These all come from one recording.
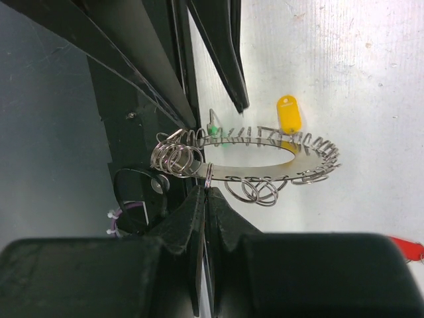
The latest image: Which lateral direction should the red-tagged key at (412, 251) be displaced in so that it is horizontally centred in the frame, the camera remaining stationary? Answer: Left
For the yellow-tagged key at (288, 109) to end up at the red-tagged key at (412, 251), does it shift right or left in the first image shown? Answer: Right
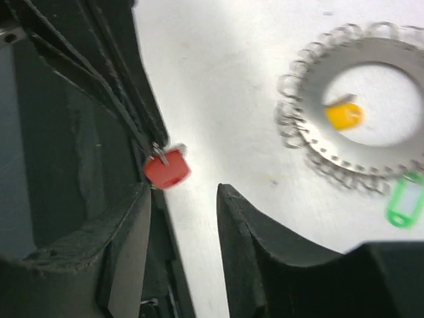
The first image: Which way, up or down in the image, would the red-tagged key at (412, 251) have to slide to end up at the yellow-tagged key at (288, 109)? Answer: Up
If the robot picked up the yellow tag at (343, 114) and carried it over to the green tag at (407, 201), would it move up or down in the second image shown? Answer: Down
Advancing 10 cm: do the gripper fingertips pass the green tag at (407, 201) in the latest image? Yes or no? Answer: Yes
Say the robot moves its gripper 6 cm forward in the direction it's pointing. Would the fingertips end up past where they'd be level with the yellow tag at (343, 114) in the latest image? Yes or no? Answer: No
